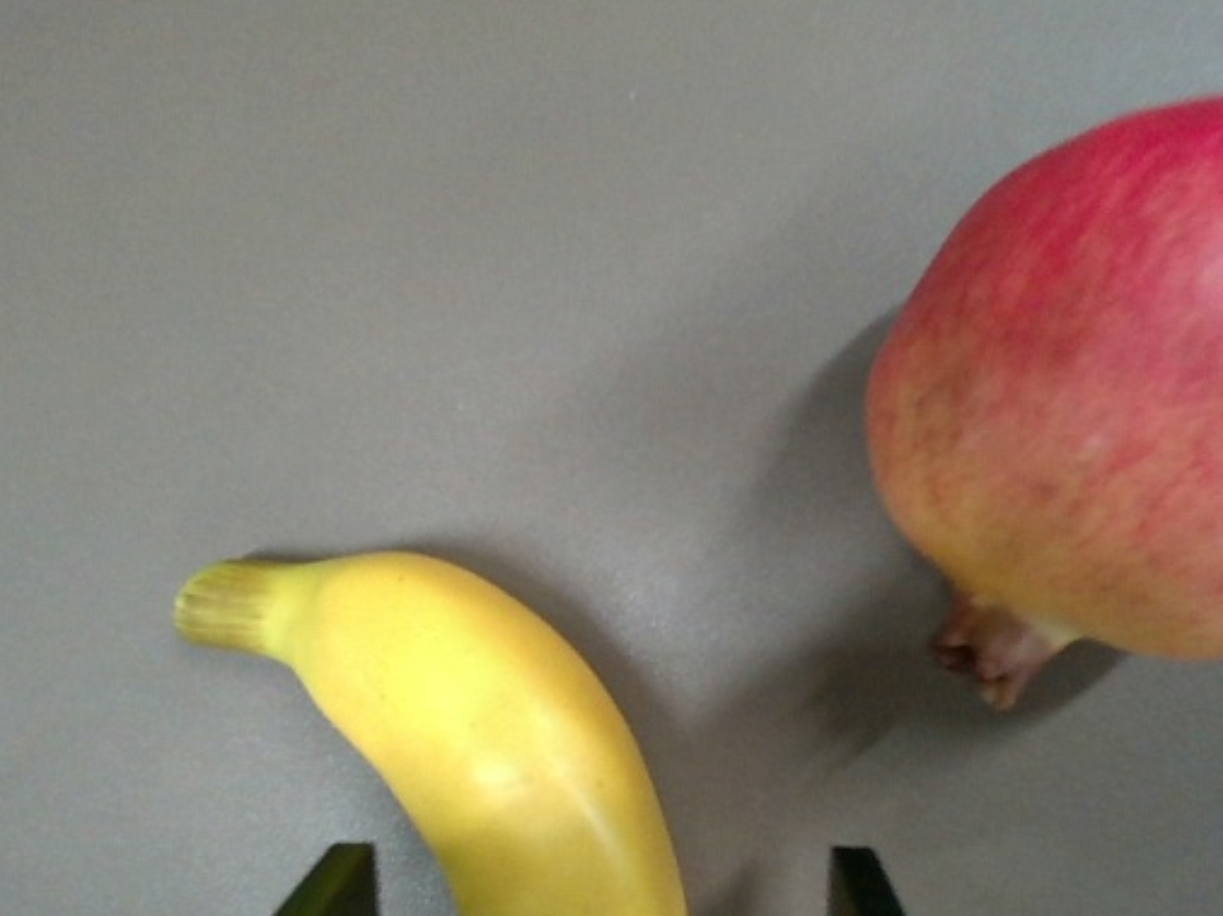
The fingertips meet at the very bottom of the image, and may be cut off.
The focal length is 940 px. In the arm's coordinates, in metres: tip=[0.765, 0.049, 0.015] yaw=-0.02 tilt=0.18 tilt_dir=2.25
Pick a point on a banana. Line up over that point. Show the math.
Banana: pixel (499, 740)
Where the gripper would land: (601, 910)
Gap right in the picture: about -0.013 m
Gap up in the picture: about 0.032 m
Picture right, in the arm's axes = (cos(yaw), sin(yaw)) = (cos(-0.02), sin(-0.02)) = (1.000, -0.020)
Picture up, in the arm's axes = (-sin(yaw), cos(yaw)) = (0.020, 1.000)
Move = gap right * picture right + gap up * picture up = -0.013 * (1.000, -0.020) + 0.032 * (0.020, 1.000) = (-0.012, 0.032) m
Goal = tip + move = (0.765, 0.049) + (-0.012, 0.032) = (0.753, 0.081) m
Length of the move = sqrt((-0.012)^2 + 0.032^2) = 0.034 m
Lined up to begin with (within 0.02 m)? 0.034 >= 0.02, so no
